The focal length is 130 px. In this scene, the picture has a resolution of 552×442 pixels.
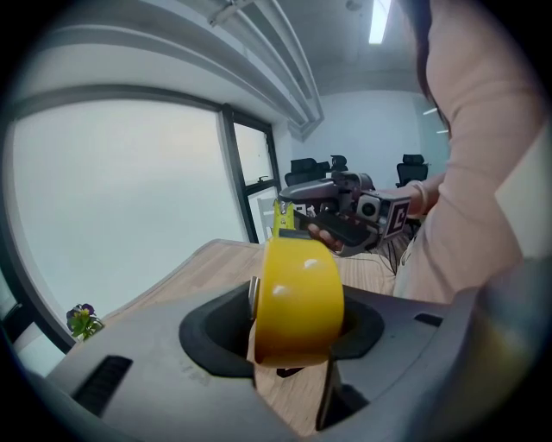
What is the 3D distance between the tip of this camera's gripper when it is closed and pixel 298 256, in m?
0.044

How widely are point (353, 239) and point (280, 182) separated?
1.967m

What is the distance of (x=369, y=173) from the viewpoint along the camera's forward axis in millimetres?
2162

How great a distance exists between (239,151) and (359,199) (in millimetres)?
1379

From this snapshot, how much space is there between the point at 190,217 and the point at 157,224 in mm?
240

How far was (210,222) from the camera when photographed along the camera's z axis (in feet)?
3.326

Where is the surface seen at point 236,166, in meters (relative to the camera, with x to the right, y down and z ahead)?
(-0.400, -0.515, 1.155)

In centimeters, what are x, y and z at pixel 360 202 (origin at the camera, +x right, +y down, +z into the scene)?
(10.9, -2.3, 15.4)

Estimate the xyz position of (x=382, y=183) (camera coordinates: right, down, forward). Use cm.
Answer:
(205.6, -72.5, 212.1)

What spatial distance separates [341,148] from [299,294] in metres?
2.874

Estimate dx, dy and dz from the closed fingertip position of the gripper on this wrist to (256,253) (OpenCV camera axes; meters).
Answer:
(-0.094, 0.077, 0.381)

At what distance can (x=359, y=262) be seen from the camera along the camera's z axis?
0.346 meters

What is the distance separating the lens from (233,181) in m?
1.196

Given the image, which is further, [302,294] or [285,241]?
[285,241]

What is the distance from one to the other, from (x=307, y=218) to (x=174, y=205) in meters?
0.937

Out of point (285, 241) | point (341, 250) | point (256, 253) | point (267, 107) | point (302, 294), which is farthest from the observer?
point (267, 107)

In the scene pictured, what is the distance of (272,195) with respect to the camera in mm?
1917

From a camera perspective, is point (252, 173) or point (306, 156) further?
point (306, 156)

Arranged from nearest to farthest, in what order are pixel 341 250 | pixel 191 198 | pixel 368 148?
pixel 341 250 < pixel 191 198 < pixel 368 148

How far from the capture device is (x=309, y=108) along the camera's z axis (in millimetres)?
1681

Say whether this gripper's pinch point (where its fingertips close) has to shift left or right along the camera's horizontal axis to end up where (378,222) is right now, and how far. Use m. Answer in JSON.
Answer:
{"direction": "right", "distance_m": 0.122}

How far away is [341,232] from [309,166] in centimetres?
149.8

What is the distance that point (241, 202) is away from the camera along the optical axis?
1267mm

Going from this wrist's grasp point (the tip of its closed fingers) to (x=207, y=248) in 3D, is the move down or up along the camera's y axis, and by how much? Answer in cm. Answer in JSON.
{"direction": "down", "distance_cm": 8.6}

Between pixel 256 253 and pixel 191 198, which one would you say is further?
pixel 191 198

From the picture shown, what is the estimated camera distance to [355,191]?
17.1 centimetres

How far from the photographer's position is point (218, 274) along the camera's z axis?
1.309ft
